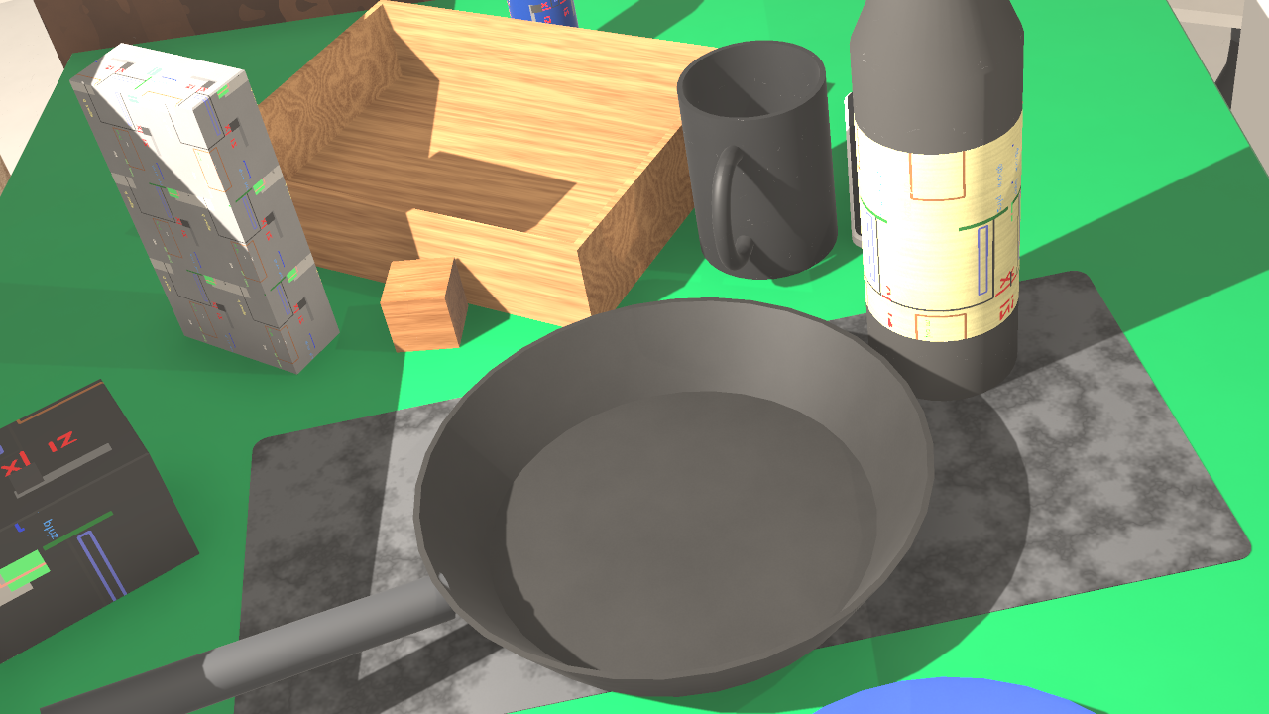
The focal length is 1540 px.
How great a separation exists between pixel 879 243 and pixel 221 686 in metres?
0.357

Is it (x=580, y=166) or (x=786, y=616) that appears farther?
(x=580, y=166)

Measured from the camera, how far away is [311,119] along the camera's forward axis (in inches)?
40.21

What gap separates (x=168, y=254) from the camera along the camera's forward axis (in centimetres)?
85.5

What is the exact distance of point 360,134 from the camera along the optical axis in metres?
1.044

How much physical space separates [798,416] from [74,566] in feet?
1.178

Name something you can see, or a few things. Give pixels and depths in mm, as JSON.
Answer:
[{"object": "pan", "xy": [633, 510], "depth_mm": 744}, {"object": "bin", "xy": [488, 155], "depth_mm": 1001}]

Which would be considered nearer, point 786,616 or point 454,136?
point 786,616

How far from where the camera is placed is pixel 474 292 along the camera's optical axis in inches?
34.72

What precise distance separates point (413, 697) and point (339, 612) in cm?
5.7

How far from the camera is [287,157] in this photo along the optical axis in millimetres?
1008

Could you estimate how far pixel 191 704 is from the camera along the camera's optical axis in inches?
24.79

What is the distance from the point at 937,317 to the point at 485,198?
33.9 centimetres

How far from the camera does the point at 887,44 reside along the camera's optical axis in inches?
25.86

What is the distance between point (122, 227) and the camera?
1007 mm

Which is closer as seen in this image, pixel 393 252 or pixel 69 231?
pixel 393 252

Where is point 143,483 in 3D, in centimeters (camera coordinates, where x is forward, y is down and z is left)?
(73.0, 6.0, 23.4)

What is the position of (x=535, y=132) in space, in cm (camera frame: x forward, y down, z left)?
(101.3, -14.8, 6.5)
